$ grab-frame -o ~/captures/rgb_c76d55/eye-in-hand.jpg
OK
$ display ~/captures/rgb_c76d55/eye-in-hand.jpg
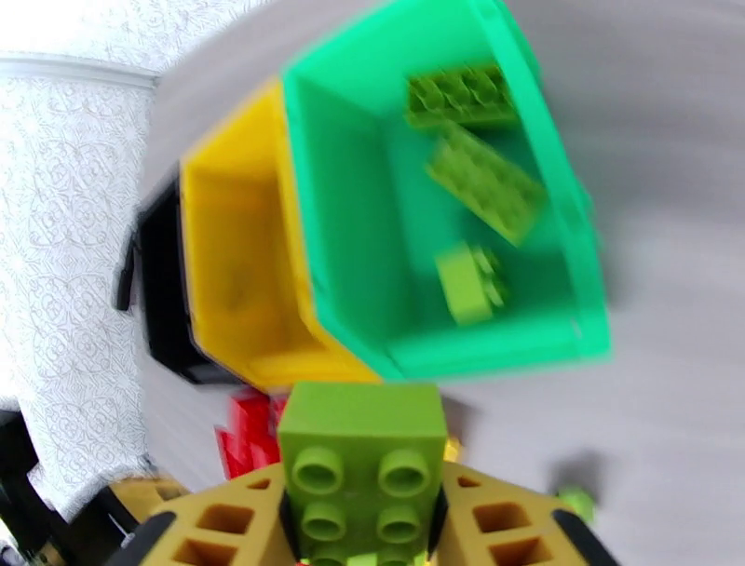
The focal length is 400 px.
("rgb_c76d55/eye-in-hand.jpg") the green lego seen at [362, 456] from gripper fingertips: 1.2 in
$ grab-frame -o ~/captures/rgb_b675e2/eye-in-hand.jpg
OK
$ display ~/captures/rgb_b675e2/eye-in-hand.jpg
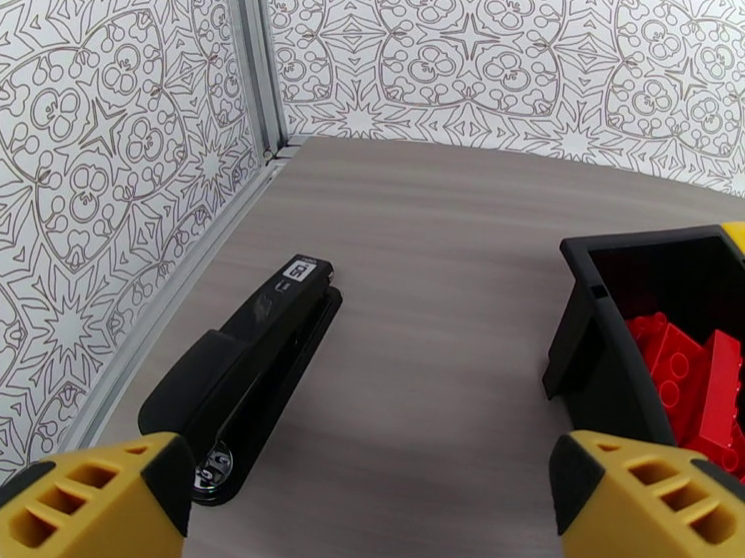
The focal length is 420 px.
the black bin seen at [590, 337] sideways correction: right 3.9 in
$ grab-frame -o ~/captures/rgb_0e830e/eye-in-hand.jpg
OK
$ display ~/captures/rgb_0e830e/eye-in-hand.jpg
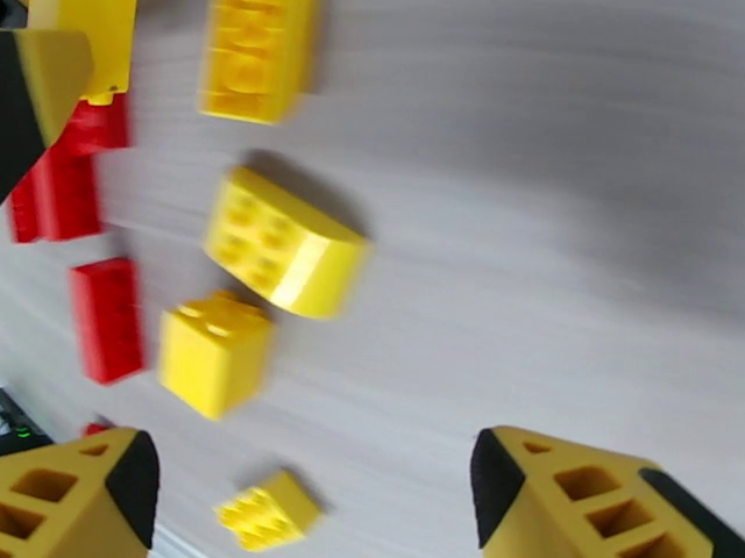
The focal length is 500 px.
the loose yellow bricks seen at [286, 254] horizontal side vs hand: left
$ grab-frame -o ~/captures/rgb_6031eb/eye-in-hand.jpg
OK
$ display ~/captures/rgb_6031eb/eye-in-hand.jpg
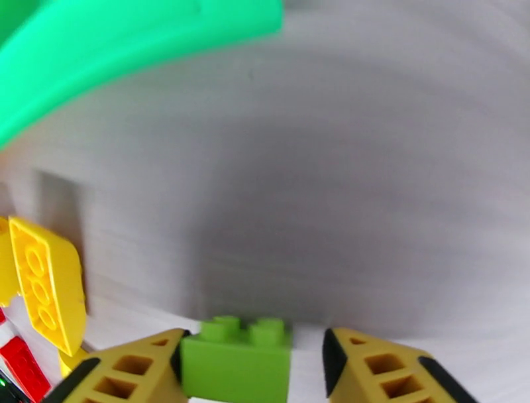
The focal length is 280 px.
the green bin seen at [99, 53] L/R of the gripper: left
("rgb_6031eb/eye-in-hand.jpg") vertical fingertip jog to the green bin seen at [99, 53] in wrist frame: up 3.7 in
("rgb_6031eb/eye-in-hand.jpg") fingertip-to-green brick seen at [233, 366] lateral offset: left 0.4 in
